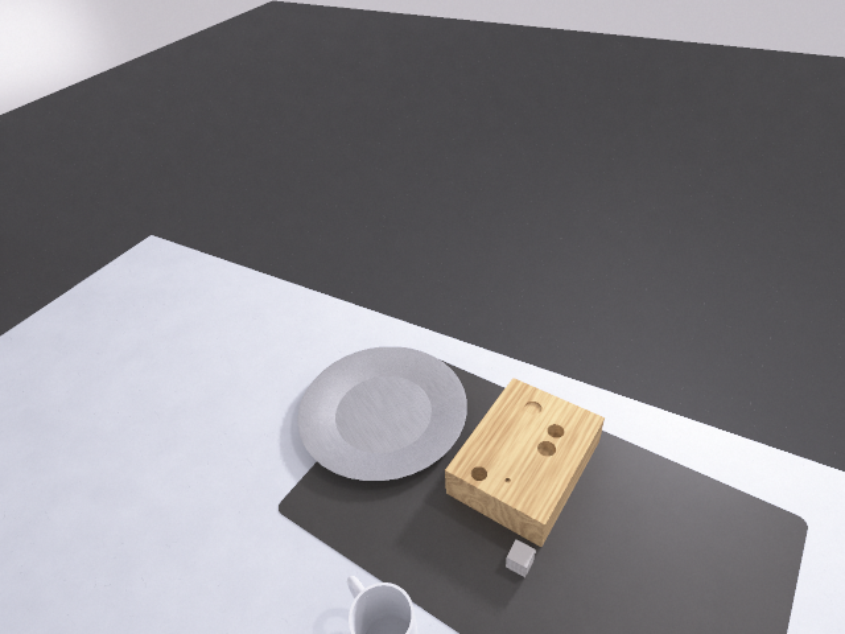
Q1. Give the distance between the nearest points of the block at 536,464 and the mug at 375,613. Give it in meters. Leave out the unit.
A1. 0.163

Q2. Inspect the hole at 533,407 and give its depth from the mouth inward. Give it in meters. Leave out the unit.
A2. 0.004

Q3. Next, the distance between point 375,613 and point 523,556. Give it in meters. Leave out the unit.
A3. 0.186

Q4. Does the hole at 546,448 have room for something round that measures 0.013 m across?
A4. Yes

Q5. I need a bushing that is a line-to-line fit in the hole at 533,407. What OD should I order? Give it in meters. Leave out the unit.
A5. 0.024

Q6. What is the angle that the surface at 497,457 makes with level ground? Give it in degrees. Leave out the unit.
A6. 0

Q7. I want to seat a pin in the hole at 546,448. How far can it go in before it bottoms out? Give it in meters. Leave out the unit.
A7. 0.015

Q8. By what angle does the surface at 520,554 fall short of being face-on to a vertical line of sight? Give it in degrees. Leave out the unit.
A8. 1

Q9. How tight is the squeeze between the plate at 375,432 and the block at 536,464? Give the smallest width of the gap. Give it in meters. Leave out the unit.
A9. 0.027

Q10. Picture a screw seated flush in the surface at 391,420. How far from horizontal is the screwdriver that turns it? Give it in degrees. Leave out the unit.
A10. 90

